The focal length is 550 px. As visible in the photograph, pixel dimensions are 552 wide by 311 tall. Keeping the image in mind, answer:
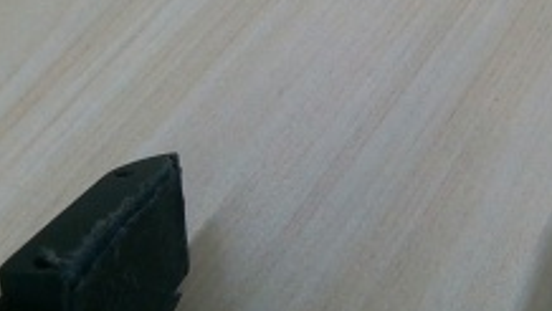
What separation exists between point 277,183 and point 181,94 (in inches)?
1.24

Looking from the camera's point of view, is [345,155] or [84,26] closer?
[345,155]

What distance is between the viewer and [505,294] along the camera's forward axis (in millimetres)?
98

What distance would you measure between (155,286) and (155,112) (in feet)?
0.173

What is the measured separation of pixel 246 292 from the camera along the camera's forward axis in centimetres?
10.5

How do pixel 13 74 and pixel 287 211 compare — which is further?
pixel 13 74

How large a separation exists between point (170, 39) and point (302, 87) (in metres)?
0.034

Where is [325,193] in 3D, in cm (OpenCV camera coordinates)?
(1.0, 0.8, 11.2)

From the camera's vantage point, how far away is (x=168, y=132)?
123 millimetres

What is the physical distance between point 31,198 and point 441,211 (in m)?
0.083

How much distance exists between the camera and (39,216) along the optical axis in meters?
0.117

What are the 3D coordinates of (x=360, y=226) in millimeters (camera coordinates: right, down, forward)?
(17, 14, 108)

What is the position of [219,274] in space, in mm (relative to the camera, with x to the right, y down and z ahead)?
(-10, 23, 107)

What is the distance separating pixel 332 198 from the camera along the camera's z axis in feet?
0.365

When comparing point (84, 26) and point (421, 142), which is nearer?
point (421, 142)

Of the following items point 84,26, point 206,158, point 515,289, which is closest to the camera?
point 515,289

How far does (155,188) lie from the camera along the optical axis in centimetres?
8.3

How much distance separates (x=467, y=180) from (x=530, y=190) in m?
0.013

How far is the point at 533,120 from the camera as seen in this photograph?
0.373 feet

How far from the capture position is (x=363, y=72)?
4.90 inches

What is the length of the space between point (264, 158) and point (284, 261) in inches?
0.90

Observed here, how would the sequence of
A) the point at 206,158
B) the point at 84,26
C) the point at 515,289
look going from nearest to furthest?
the point at 515,289 < the point at 206,158 < the point at 84,26

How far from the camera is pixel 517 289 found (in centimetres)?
9.8
